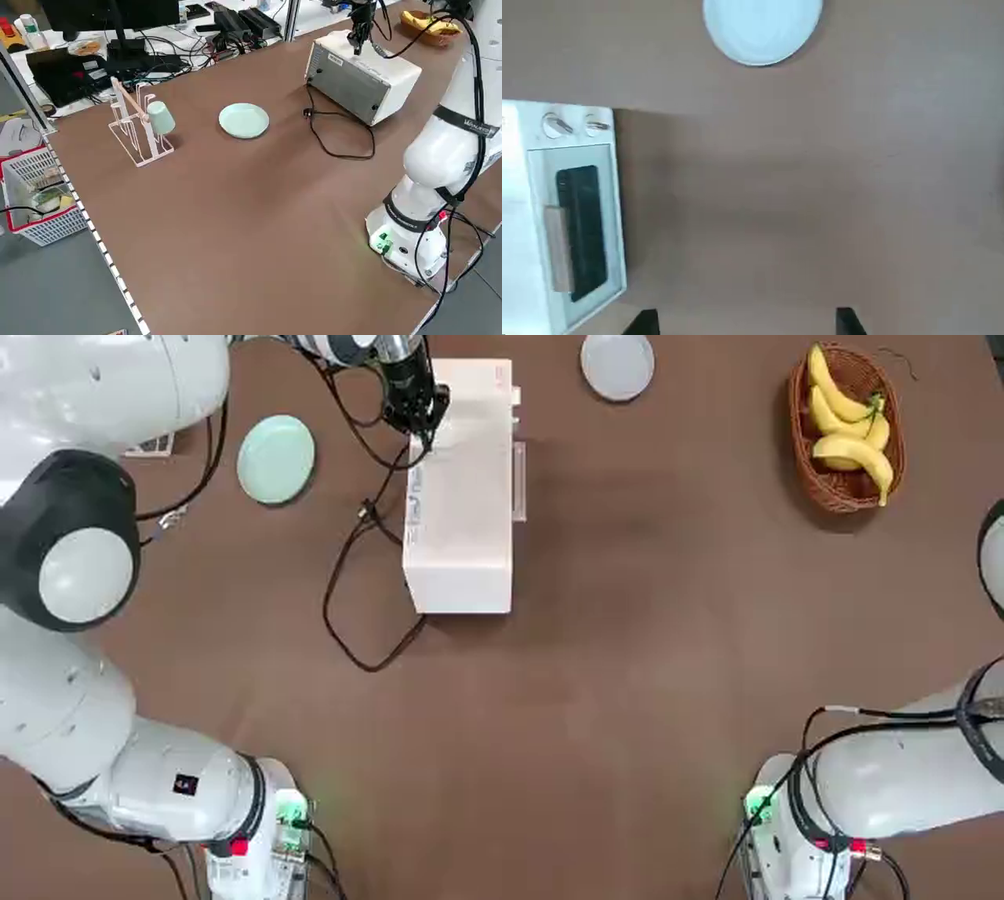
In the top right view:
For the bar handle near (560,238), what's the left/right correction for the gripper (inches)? 11.6 in to the left
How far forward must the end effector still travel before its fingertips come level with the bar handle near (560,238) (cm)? 30.3 cm
